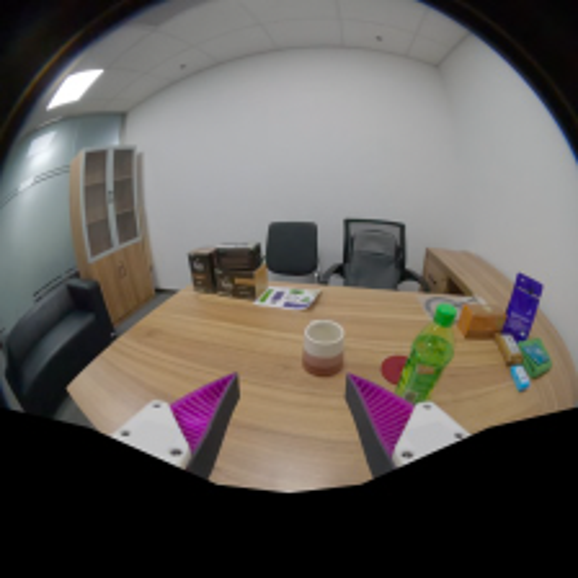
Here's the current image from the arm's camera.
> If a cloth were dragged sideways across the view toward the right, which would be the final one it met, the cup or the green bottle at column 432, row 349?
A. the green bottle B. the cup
A. the green bottle
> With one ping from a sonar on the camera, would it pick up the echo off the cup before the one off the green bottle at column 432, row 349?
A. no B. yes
A. no
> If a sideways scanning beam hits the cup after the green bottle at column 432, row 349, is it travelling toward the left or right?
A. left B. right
A. left
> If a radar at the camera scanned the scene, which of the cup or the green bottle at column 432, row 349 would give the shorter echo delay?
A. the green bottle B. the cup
A. the green bottle
